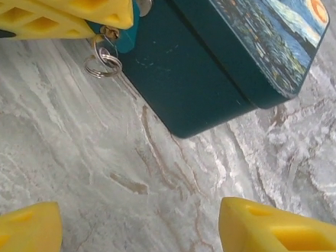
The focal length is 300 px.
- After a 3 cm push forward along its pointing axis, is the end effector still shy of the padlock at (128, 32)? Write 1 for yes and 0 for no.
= 1
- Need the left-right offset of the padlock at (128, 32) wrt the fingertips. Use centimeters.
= left 0.4
